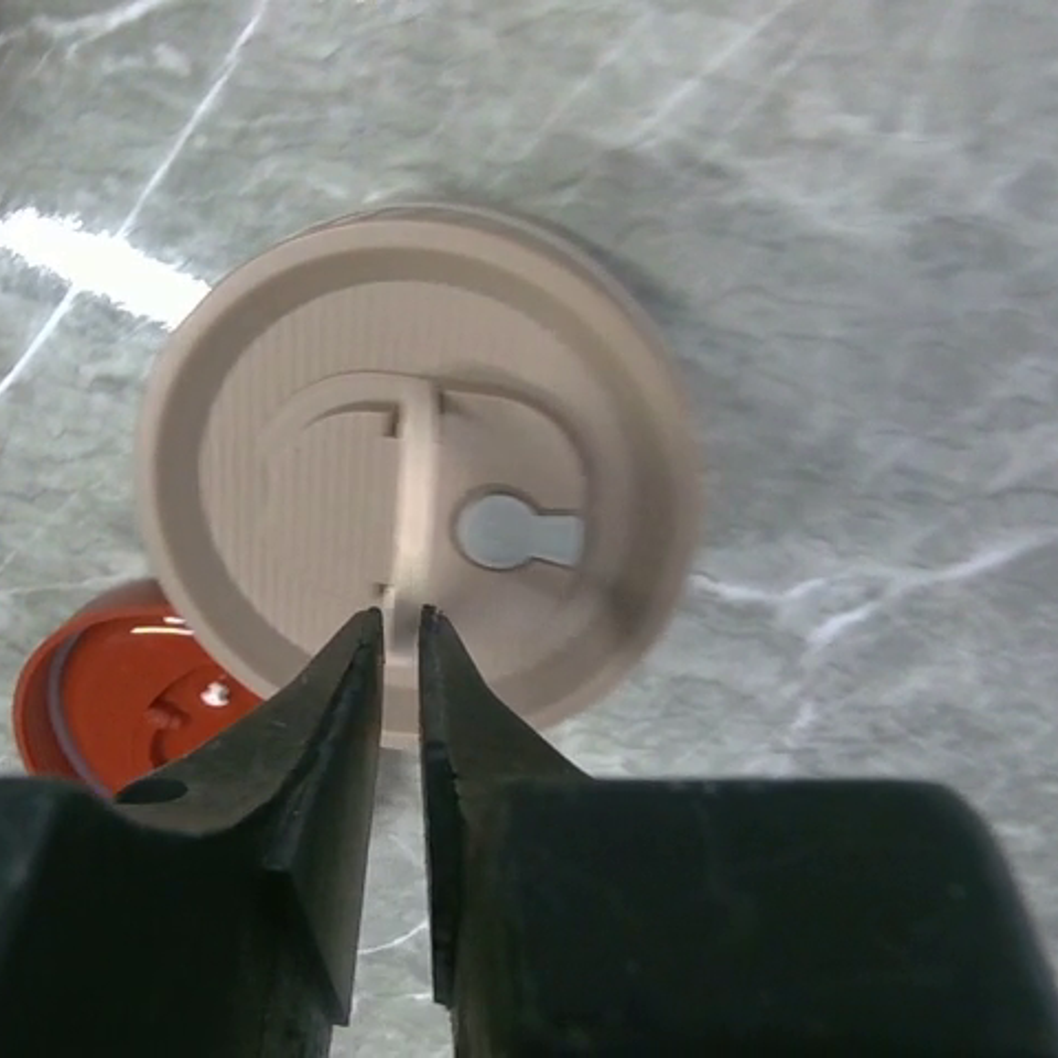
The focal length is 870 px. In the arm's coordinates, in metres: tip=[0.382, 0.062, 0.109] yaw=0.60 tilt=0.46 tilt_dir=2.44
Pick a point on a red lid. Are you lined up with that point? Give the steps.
Red lid: pixel (120, 693)
Spot straight below the gripper: (422, 555)
Gap right in the image ≈ -0.108 m
Gap up in the image ≈ -0.086 m
Image right, in the arm's axes = (cos(yaw), sin(yaw)) = (cos(0.60), sin(0.60)) = (0.825, 0.565)
Image up, in the arm's axes = (-sin(yaw), cos(yaw)) = (-0.565, 0.825)
Move = gap right × image right + gap up × image up = -0.108 × (0.825, 0.565) + (-0.086) × (-0.565, 0.825) = (-0.041, -0.132) m
New position = tip + move = (0.382, 0.062) + (-0.041, -0.132) = (0.341, -0.070) m
Distance to move = √((-0.041)² + (-0.132)²) = 0.138 m
Lined up (within 0.02 m)? 0.138 ≥ 0.02, so no
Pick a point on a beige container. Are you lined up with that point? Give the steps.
Beige container: pixel (404, 364)
Spot straight below the gripper: (422, 555)
Gap right in the image ≈ -0.004 m
Gap up in the image ≈ 0.037 m
Image right, in the arm's axes = (cos(yaw), sin(yaw)) = (cos(0.60), sin(0.60)) = (0.825, 0.565)
Image up, in the arm's axes = (-sin(yaw), cos(yaw)) = (-0.565, 0.825)
Move = gap right × image right + gap up × image up = -0.004 × (0.825, 0.565) + 0.037 × (-0.565, 0.825) = (-0.024, 0.028) m
New position = tip + move = (0.382, 0.062) + (-0.024, 0.028) = (0.358, 0.090) m
Distance to move = √((-0.024)² + 0.028²) = 0.037 m
Lined up (within 0.02 m)? 0.037 ≥ 0.02, so no
